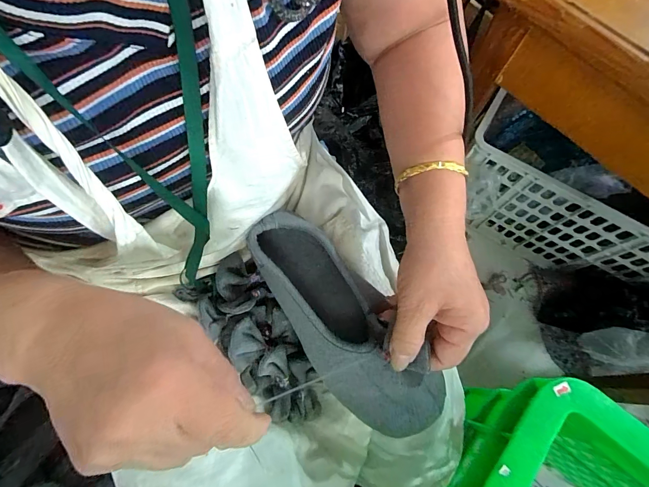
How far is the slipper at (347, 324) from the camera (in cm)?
30.5
